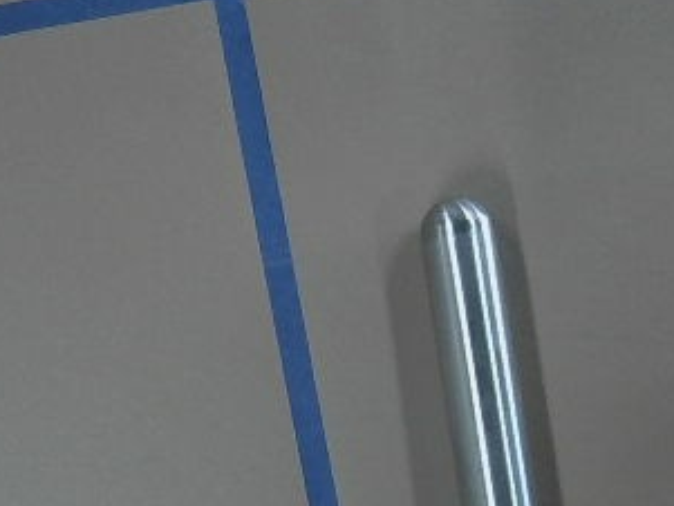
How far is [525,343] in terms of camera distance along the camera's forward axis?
0.353 m

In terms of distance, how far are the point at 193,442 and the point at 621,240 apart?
159 mm

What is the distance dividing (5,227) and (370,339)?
0.414 feet

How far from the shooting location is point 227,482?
34.3 centimetres

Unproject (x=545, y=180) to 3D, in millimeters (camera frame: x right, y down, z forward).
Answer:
(69, -24, 356)

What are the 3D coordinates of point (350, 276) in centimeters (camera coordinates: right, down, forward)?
(0.4, 0.8, 34.9)

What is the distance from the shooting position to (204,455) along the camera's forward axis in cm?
34.3

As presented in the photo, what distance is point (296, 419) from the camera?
1.135 ft

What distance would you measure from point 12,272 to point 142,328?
1.82 inches

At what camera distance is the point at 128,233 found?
0.343 m

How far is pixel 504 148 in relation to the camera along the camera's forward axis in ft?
1.164

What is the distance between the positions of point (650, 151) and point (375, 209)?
0.095 m

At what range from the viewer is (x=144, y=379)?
1.121 feet

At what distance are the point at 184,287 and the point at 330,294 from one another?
0.049m

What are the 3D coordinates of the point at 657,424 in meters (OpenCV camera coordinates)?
(0.109, 0.059, 0.356)

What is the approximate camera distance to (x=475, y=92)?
1.164 feet

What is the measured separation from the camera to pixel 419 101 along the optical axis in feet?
1.159

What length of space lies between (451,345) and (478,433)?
30mm
